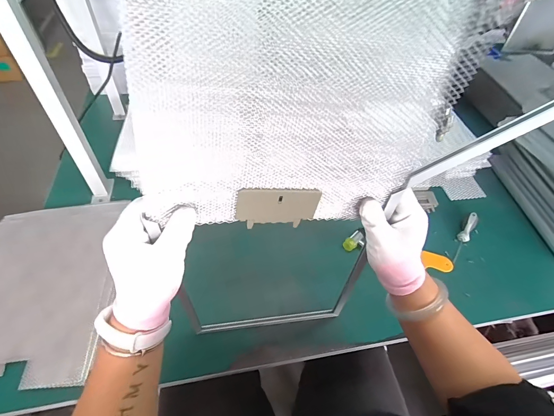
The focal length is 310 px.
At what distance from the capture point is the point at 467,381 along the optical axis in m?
0.372

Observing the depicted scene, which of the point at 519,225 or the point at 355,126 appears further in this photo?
the point at 519,225

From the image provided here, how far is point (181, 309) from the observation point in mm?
535

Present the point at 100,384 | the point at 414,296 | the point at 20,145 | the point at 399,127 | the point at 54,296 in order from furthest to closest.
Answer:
1. the point at 20,145
2. the point at 54,296
3. the point at 399,127
4. the point at 414,296
5. the point at 100,384

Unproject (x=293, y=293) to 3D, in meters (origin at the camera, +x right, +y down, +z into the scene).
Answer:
(0.037, 0.197, 0.708)

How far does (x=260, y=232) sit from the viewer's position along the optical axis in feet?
2.411

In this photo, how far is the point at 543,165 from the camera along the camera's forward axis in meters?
0.714

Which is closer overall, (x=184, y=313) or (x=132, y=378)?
(x=132, y=378)

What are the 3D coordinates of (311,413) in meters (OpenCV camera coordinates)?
(0.074, 0.437, 0.651)

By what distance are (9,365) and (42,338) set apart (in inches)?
2.44

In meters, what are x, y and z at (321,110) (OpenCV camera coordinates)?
(0.070, -0.155, 0.485)

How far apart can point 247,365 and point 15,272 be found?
1.565ft

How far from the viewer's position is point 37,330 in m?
0.500

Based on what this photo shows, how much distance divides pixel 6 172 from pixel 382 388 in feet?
8.347

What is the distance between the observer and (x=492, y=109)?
1004 millimetres

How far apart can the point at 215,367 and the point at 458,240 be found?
58.3 cm

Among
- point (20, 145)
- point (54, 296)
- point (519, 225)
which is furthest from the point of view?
point (20, 145)

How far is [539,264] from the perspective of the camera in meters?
0.722

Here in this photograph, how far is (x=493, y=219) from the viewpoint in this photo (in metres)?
0.838

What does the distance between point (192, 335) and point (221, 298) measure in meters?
0.186

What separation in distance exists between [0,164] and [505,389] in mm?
2708

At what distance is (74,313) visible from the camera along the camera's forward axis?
0.506 metres

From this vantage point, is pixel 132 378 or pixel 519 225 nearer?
pixel 132 378
